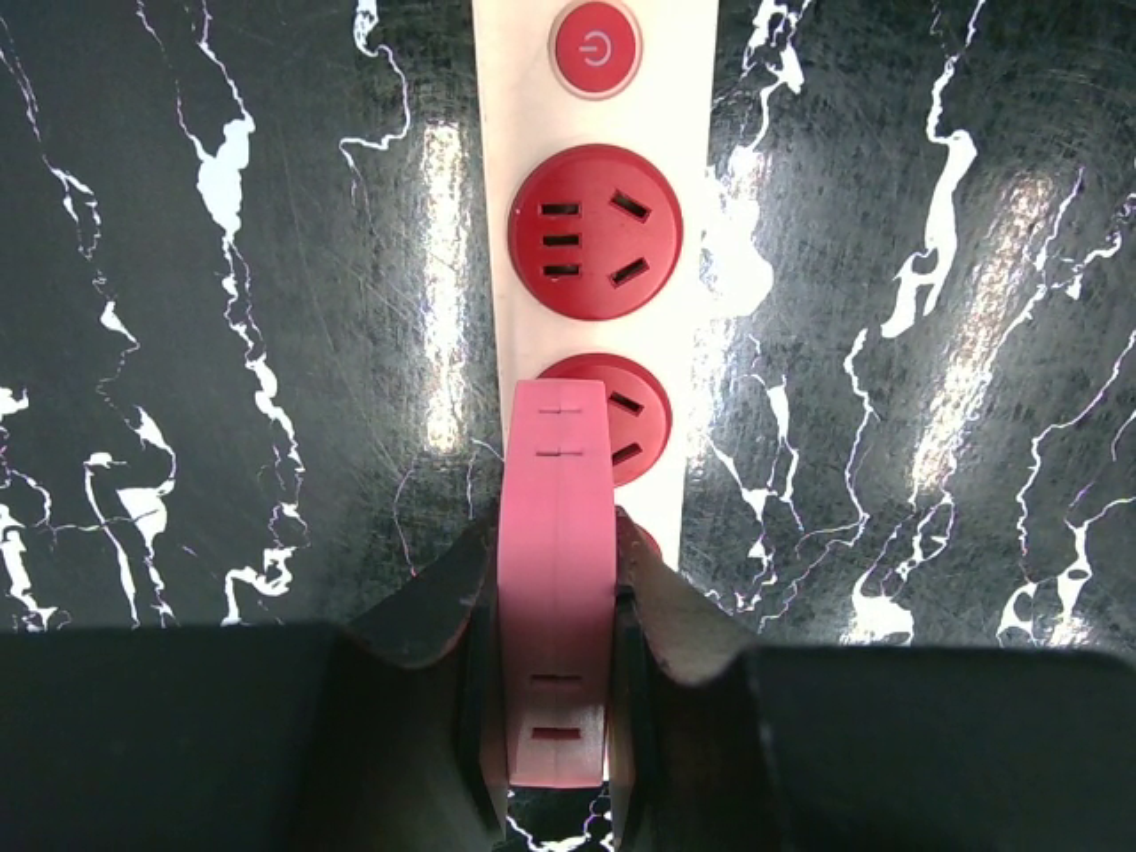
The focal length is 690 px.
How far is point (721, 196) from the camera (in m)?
0.17
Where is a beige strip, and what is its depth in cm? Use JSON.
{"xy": [508, 109], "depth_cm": 13.4}
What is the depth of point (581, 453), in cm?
11.8
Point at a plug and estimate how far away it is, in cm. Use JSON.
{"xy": [558, 535], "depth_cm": 10.2}
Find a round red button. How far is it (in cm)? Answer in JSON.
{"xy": [595, 48], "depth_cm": 12.8}
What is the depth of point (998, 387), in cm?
19.5
